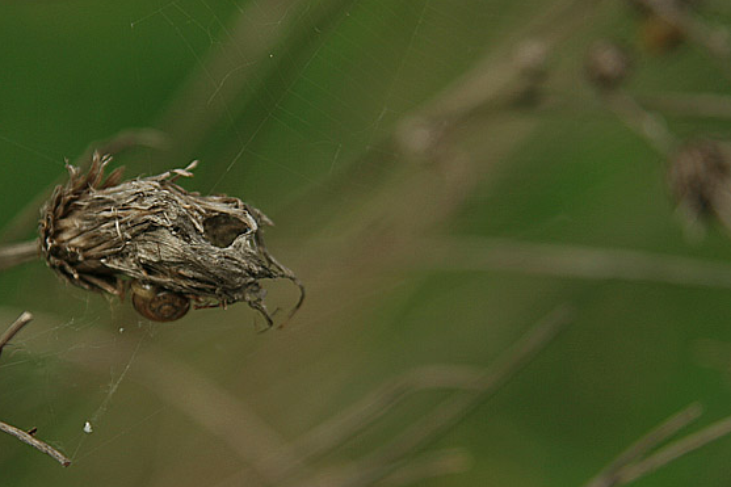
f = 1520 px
What's the spatial distance between the dried plant debris near x=158, y=242 and point x=64, y=246? Answer in a sentence.
Taking depth into account, the dried plant debris near x=158, y=242 and point x=64, y=246 are 9 millimetres apart.
How far away from the viewer does point x=64, y=246 sit? Answer in a sentence.
The depth of point x=64, y=246 is 147 millimetres.
What's the depth to the dried plant debris near x=158, y=242? Answer in a sentence.
The distance between the lens and the dried plant debris near x=158, y=242 is 145 millimetres.
What depth does the camera see point x=145, y=251 at? Answer in a sentence.
Point x=145, y=251 lies at roughly 144 millimetres from the camera.
What distance separates point x=154, y=242 from point x=145, y=255? Answer in a sentence.
The real-world distance between point x=154, y=242 and point x=145, y=255 is approximately 2 millimetres.
